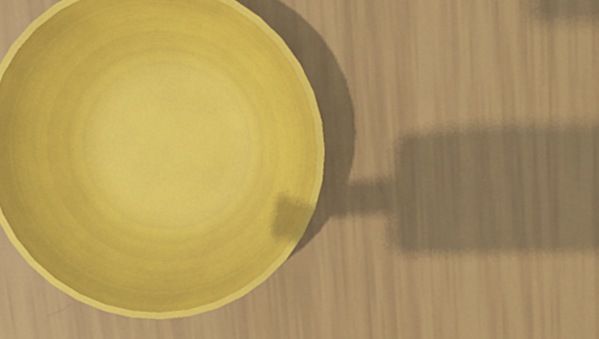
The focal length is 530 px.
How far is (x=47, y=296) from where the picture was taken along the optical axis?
0.270 m

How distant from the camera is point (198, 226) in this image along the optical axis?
10.37 inches

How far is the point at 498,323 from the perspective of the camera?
0.936 ft

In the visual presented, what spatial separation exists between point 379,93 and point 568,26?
0.096 metres

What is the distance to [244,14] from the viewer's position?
0.719ft

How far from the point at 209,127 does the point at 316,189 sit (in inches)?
2.53

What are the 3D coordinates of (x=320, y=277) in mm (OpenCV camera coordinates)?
(10, 56, 277)

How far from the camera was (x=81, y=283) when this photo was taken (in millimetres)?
237

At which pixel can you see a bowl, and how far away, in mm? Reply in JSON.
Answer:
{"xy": [151, 148], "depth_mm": 258}

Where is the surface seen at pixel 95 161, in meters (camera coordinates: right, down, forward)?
(-0.101, -0.004, 0.257)

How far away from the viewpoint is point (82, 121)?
0.253 meters

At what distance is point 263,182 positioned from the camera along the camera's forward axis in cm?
25.7

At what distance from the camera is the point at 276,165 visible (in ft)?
0.830
